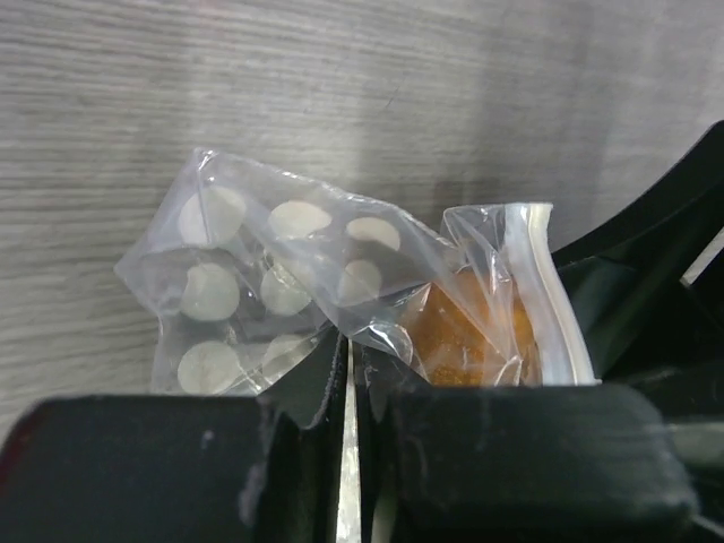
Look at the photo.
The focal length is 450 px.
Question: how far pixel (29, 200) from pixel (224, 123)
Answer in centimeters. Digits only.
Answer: 4.9

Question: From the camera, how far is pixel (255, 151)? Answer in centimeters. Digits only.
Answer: 12.3

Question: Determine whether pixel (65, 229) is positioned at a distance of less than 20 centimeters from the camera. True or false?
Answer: true

